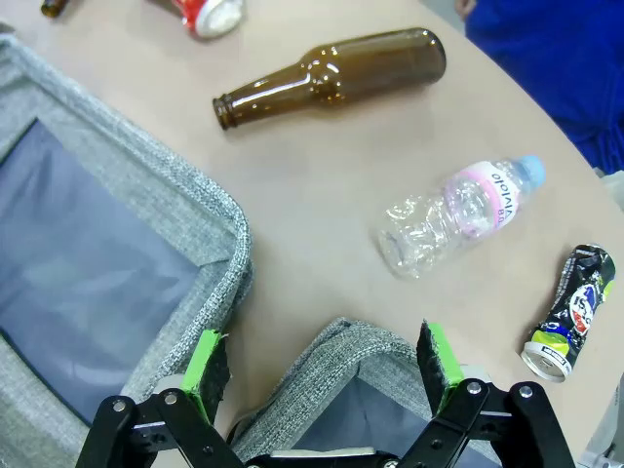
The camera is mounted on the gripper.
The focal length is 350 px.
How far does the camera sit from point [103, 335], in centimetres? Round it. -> 23 centimetres
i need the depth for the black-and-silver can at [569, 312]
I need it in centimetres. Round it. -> 26 centimetres
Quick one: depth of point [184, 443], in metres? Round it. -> 0.07 metres
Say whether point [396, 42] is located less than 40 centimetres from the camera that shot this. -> yes
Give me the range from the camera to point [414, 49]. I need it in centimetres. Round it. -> 25 centimetres
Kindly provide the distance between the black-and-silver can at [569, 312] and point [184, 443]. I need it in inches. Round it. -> 13 inches
